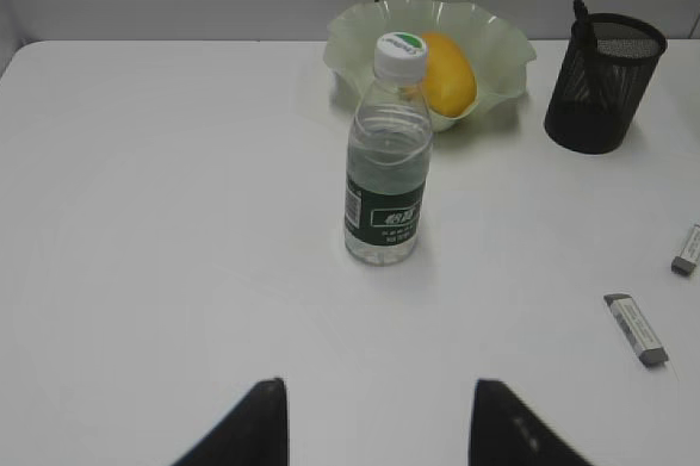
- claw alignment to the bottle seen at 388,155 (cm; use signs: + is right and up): 1, 0
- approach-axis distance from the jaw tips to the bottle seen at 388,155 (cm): 28
